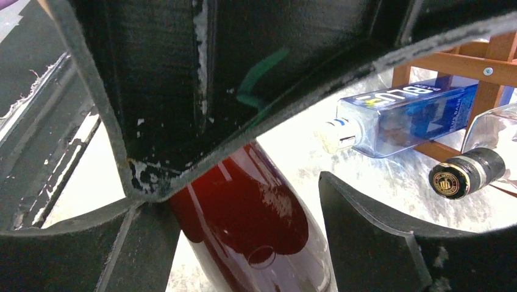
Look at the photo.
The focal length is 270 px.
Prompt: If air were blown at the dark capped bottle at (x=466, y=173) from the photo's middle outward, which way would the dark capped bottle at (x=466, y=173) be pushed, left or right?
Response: right

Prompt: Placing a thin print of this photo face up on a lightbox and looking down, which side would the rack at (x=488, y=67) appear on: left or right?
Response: right

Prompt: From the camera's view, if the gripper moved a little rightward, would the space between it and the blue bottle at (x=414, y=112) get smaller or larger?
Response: smaller

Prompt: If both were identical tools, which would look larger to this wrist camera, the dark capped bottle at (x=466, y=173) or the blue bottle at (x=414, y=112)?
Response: the dark capped bottle

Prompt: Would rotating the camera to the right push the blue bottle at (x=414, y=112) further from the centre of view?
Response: no

